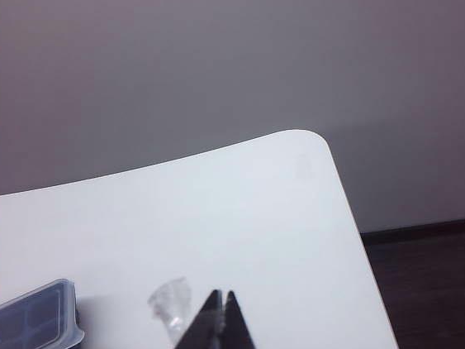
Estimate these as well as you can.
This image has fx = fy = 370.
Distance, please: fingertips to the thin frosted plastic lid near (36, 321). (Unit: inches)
10.9
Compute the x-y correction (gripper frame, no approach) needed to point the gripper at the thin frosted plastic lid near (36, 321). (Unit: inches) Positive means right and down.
(-6.6, 7.4)
